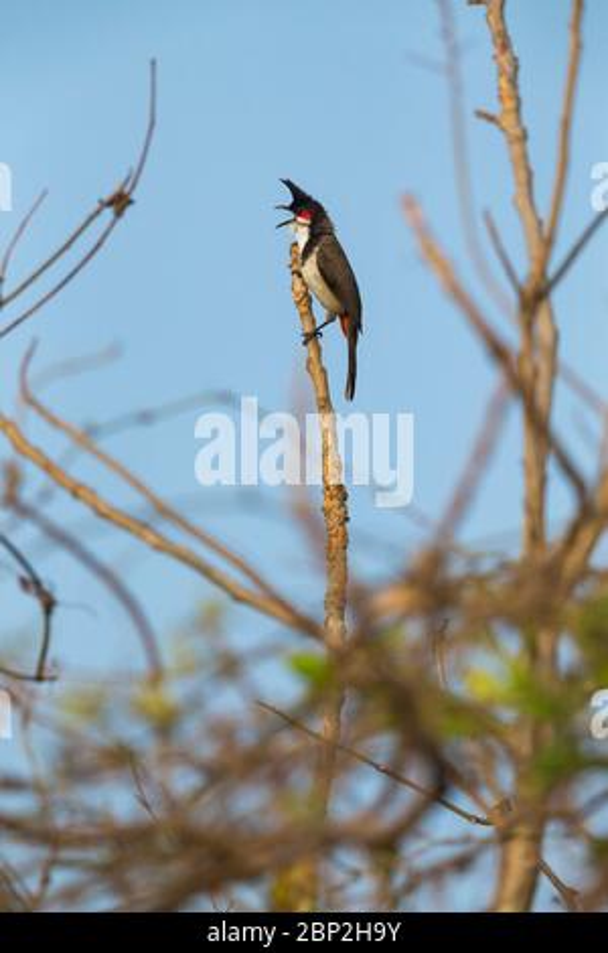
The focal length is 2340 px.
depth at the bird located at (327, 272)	190.8 centimetres
